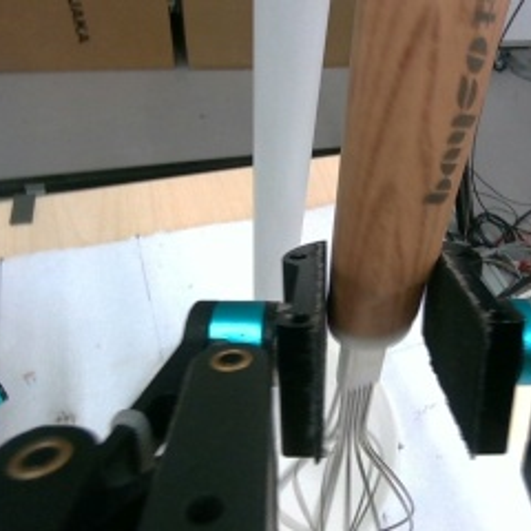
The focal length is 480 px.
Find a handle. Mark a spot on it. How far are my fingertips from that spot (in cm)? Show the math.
Where the fingertips would meet: pixel (364, 301), depth ≈ 11.2 cm
Handle: pixel (425, 40), depth ≈ 7.1 cm
Forward = object depth - fingertip depth = 7.1 - 11.2 = -4.1 cm
Right of the fingertips ≈ 0.6 cm
Down from the fingertips ≈ -4.2 cm
Distance = √(forward² + right² + down²) = √((-4.1)² + 0.6² + (-4.2)²) = 5.9 cm
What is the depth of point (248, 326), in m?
0.08
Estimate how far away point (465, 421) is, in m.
0.09
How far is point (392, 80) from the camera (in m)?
0.08
